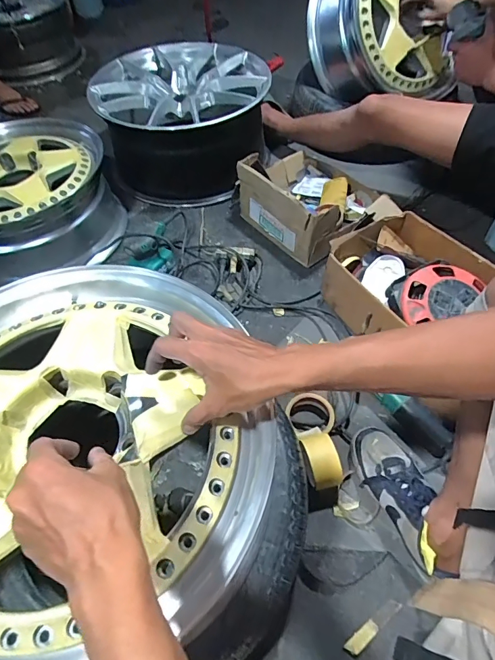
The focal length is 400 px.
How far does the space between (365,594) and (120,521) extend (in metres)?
0.525

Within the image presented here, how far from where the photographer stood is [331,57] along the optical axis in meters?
1.198

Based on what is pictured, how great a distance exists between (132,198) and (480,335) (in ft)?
3.728

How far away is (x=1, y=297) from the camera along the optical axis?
1.820 ft

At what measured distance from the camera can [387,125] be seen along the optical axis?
94.7 centimetres

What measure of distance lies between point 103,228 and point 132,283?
0.683m

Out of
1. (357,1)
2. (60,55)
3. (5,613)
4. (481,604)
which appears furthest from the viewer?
(60,55)

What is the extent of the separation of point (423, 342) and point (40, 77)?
212.0 centimetres

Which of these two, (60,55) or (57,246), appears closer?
(57,246)

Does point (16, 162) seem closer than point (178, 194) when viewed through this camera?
Yes

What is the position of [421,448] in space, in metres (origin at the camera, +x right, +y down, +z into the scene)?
(0.324, 0.221, 0.742)

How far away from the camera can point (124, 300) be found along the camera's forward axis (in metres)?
0.573

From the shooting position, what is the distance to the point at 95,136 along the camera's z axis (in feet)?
3.569

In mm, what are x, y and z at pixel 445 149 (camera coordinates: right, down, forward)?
(455, -416, 917)

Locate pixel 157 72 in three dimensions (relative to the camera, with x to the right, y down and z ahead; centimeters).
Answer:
(-28.5, -81.6, 125.9)

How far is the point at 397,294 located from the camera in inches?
32.49

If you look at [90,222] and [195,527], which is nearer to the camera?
[195,527]

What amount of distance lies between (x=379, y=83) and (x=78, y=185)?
2.927 ft

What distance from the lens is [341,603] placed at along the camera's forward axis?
61.6cm

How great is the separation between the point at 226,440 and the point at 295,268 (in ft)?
2.271

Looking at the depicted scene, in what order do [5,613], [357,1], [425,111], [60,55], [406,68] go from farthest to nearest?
[60,55] > [406,68] > [357,1] > [425,111] > [5,613]

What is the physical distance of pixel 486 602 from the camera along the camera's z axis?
0.313m

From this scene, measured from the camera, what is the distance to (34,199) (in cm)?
92.4
